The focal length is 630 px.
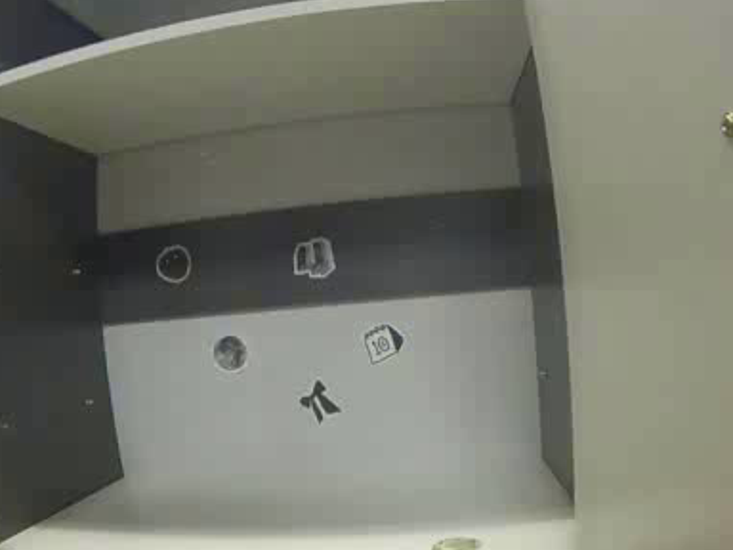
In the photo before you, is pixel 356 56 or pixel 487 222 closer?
pixel 356 56

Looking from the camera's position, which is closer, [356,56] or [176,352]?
[356,56]

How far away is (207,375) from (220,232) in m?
0.174

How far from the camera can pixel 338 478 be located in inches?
23.80

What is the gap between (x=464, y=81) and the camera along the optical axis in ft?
1.814

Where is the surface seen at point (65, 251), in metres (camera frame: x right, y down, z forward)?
(-0.316, -0.037, 0.585)

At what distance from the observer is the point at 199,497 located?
1.789 ft

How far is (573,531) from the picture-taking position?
0.381 metres

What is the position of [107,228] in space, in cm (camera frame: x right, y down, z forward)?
(-29.6, -6.7, 65.4)

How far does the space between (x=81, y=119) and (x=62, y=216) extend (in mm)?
120

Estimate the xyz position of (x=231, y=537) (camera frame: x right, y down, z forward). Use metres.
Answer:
(-0.112, 0.233, 0.433)

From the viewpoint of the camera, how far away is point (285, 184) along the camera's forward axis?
0.640 metres

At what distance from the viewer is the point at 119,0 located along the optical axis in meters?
0.565

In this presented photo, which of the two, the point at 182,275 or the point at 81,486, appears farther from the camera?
the point at 182,275

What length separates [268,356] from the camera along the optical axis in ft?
2.047

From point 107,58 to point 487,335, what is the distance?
0.460 m

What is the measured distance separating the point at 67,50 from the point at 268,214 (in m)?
0.317

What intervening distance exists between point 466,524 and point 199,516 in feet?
0.790

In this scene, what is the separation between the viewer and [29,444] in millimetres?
474

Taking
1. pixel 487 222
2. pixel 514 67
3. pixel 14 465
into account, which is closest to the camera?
pixel 14 465

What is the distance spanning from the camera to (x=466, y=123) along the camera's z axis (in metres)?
0.629

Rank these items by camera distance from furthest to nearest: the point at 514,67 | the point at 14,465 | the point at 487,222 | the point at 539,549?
1. the point at 487,222
2. the point at 514,67
3. the point at 14,465
4. the point at 539,549

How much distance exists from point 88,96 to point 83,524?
430 mm
